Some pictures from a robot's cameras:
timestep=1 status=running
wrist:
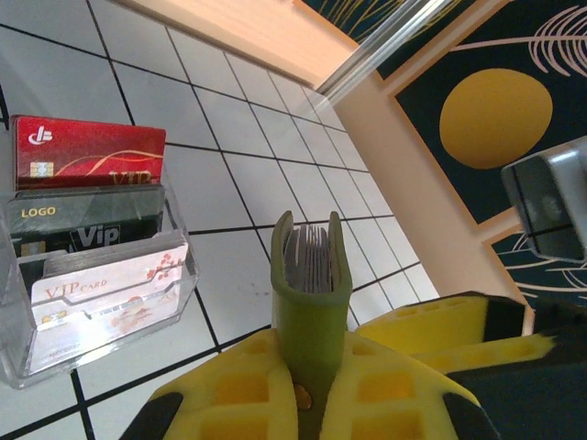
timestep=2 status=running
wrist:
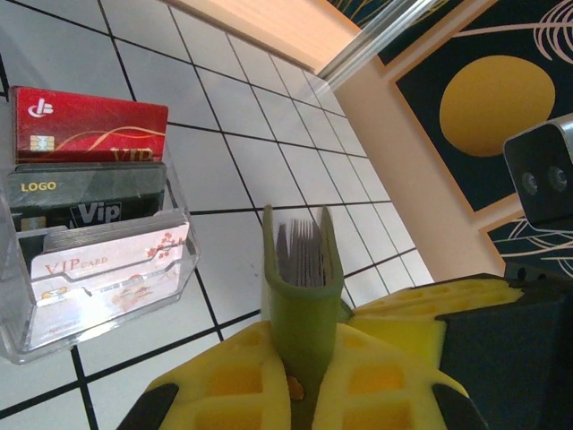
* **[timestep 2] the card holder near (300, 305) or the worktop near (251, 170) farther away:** The worktop.
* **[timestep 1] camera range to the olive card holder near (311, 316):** 66 millimetres.
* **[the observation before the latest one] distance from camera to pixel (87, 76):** 328 millimetres.
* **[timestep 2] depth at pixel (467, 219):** 661 millimetres.
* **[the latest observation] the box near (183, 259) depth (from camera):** 245 millimetres.
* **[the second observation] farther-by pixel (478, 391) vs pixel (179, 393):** 48 millimetres.
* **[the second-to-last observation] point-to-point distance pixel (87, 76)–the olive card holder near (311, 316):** 356 millimetres.
